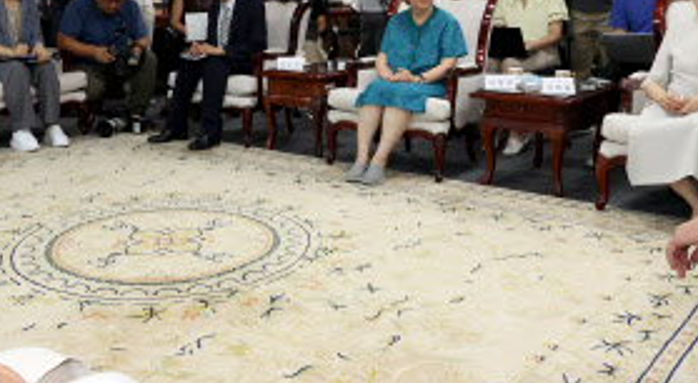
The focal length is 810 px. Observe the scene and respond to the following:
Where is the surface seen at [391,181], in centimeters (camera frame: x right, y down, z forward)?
(24, -6, 457)

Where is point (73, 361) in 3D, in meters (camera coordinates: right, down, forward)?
(-0.42, 0.26, 1.24)

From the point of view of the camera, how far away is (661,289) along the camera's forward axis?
3001 mm

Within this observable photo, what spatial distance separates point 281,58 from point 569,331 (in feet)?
10.7

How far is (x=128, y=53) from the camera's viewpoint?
6.03 meters

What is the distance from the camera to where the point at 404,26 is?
4.67 metres

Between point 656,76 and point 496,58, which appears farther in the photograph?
point 496,58

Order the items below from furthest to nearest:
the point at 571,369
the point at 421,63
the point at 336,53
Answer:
the point at 336,53 > the point at 421,63 > the point at 571,369

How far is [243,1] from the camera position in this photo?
5.58m

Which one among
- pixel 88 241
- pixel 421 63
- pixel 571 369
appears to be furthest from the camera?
pixel 421 63

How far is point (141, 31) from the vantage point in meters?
6.13

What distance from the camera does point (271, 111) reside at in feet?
17.5

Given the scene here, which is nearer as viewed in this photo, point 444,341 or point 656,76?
point 444,341

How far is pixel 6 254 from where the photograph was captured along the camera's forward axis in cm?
338

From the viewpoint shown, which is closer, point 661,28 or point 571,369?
point 571,369

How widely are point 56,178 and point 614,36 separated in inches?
129

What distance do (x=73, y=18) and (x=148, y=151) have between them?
1392 millimetres

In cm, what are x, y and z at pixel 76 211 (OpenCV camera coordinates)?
(-136, 10, 400)

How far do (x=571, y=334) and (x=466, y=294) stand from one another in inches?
17.3

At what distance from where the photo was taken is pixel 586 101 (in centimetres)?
430

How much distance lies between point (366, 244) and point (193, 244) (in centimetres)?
75

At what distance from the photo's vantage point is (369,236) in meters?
3.61

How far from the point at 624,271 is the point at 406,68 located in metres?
1.96
